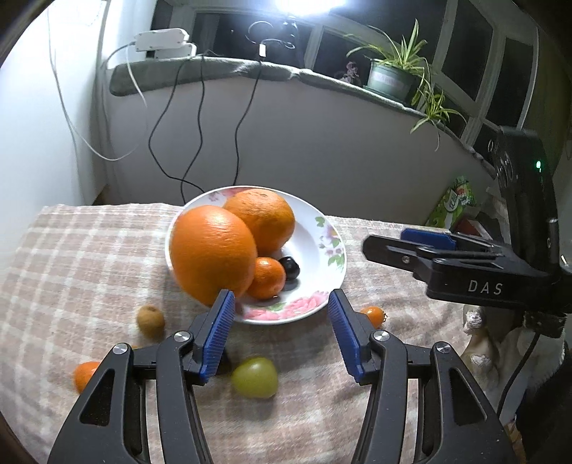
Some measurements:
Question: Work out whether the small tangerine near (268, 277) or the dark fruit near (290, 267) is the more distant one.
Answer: dark fruit

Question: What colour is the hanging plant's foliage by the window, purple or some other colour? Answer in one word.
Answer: Green

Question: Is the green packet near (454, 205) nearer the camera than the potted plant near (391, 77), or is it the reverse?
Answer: potted plant

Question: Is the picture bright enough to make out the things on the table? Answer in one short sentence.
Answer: Yes, the scene is well lit and the tabletop items are clear.

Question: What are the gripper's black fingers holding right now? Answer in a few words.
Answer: Nothing, they are empty.

